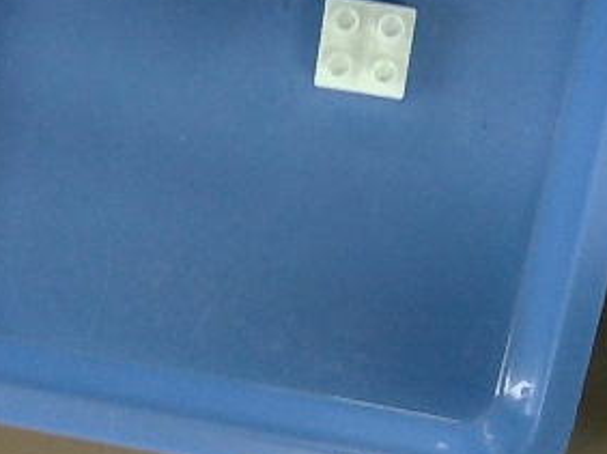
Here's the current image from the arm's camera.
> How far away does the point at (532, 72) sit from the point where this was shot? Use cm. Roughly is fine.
37 centimeters
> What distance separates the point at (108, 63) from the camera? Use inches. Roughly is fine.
15 inches
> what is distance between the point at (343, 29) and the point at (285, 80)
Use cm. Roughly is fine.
4 centimeters
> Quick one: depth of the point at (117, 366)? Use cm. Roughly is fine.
38 centimeters
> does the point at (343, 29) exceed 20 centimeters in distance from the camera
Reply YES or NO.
YES
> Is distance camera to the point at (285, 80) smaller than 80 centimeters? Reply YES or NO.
YES
